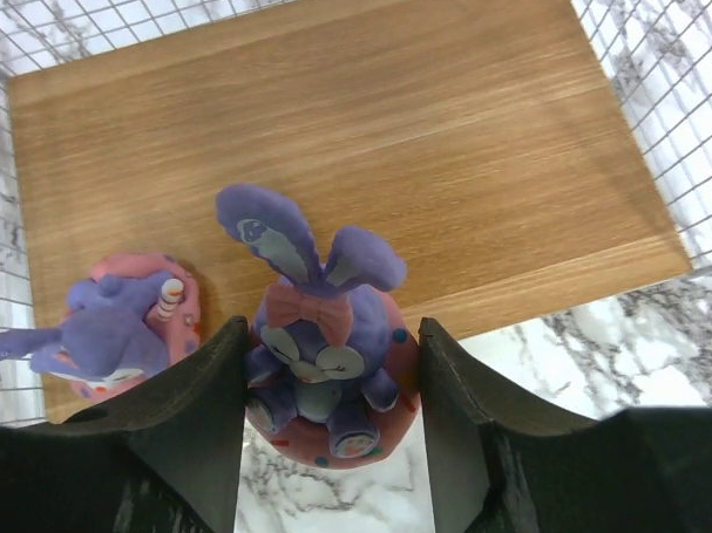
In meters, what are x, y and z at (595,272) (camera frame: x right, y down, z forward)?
(0.106, 0.003, 0.203)

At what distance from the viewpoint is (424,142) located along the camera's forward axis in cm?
22.0

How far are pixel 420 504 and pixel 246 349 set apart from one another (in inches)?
4.75

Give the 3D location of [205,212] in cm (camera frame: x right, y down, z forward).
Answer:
(-7.1, -2.5, 21.7)

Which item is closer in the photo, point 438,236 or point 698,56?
point 438,236

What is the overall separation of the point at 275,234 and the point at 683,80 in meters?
0.249

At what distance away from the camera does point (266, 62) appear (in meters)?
0.234

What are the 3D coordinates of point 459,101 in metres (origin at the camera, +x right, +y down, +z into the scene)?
(0.050, -0.080, 0.223)

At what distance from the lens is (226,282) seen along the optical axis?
20.9 cm

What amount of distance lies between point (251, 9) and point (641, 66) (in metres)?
0.207

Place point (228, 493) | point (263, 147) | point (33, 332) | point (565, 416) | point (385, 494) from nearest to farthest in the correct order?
1. point (565, 416)
2. point (228, 493)
3. point (33, 332)
4. point (385, 494)
5. point (263, 147)

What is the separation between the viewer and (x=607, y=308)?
0.212 meters

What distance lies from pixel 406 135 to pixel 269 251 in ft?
0.466

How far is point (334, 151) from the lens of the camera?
22.1cm

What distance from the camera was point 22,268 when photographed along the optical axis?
0.228 metres

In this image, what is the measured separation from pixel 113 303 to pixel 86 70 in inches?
5.58

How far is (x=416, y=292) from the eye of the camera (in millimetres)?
205

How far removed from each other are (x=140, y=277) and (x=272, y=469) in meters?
0.101

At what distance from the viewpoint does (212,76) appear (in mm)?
233

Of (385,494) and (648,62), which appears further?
(648,62)

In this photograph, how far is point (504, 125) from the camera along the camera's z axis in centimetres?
21.9

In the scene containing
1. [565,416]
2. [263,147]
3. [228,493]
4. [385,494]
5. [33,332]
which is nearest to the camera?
[565,416]

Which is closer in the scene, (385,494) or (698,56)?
(385,494)
